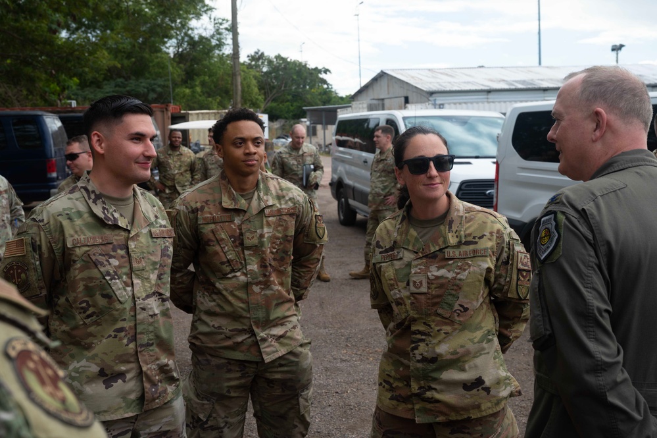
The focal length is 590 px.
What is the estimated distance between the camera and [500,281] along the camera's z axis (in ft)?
8.11

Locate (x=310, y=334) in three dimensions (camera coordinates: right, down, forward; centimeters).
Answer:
(-19, 117, 596)

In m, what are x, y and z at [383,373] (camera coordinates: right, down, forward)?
(0.24, 0.66, 2.52)

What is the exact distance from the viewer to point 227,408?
118 inches

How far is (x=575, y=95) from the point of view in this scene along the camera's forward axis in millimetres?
1797

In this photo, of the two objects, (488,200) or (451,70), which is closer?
(488,200)

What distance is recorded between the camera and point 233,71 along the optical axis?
17469 millimetres

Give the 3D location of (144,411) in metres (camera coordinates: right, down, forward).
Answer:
(-0.78, 0.81, 2.49)

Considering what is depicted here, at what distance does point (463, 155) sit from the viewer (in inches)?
350

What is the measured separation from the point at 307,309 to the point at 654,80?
1979cm

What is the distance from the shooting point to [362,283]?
7.96 metres

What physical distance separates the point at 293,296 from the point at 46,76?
1351 centimetres

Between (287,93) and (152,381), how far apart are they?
210ft

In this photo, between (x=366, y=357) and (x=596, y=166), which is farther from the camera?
(x=366, y=357)

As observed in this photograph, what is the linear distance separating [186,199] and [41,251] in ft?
2.90

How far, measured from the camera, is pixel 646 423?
1600mm

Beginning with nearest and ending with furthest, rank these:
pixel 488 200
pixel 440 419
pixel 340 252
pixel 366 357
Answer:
pixel 440 419 → pixel 366 357 → pixel 488 200 → pixel 340 252

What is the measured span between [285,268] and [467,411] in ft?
4.13

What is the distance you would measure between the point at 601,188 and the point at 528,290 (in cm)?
90

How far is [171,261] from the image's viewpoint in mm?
2787

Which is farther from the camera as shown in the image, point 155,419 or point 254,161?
point 254,161

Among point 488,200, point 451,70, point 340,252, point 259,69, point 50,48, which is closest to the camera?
point 488,200

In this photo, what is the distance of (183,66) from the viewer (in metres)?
39.8
